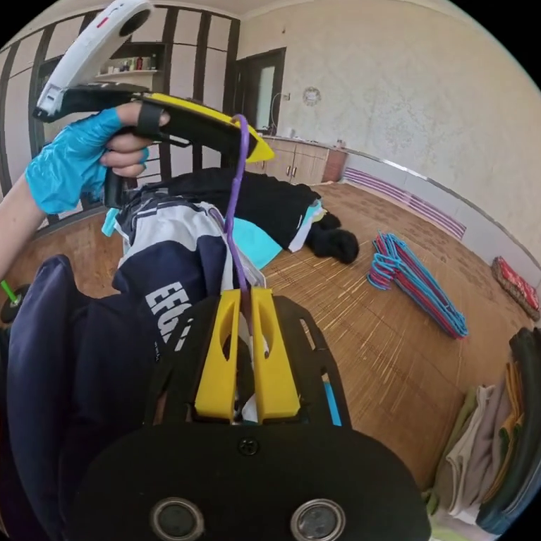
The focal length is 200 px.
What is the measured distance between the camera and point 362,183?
221.4 centimetres

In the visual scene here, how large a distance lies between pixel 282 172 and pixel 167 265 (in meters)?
2.488

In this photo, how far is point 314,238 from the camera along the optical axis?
2.284 feet

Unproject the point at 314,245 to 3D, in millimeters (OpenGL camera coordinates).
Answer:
(157, 90, -688)

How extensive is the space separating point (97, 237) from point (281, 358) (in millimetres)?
2897

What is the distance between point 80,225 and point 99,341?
336.6cm

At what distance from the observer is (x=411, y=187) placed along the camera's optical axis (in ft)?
6.046

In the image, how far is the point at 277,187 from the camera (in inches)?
33.81

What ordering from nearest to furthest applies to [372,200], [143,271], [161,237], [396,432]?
[396,432] < [143,271] < [161,237] < [372,200]

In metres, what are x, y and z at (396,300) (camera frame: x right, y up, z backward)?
(0.412, -0.085, -0.567)

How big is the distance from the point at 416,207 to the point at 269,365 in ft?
8.312

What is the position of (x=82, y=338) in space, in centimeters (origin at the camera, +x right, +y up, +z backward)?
(-33.4, -11.4, -23.3)

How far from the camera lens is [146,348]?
0.288 metres

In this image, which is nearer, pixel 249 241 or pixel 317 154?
pixel 249 241

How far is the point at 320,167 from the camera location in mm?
2099

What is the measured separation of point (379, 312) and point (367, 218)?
942 mm

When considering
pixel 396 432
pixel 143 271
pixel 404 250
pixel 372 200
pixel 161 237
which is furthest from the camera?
pixel 372 200

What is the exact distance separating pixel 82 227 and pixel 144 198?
2.711 metres

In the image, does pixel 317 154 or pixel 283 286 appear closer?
pixel 283 286

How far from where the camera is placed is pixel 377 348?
40.2 cm

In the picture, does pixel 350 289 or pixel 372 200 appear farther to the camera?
pixel 372 200

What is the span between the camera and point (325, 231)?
69.9 centimetres

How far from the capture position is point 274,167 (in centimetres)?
255.0
